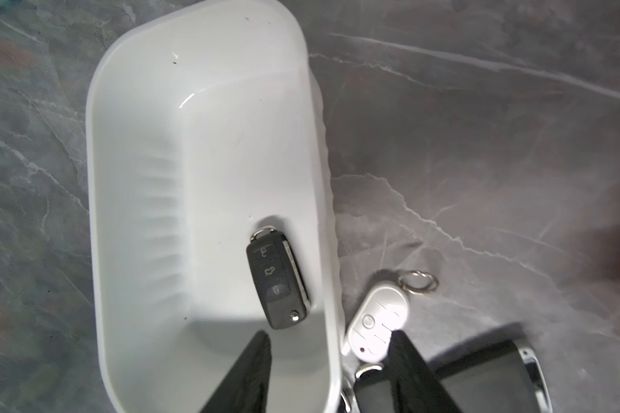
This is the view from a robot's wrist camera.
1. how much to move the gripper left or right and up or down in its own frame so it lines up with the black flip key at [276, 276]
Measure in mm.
32 millimetres to the left, 45 millimetres down
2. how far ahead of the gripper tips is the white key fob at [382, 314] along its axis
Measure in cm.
about 6.4 centimetres
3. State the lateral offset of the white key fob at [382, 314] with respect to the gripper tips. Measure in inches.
1.6 inches to the right
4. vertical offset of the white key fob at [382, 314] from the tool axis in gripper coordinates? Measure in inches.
2.3 inches down
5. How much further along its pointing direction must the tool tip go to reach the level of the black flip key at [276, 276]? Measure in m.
about 0.082 metres
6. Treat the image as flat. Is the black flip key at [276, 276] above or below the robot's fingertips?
above
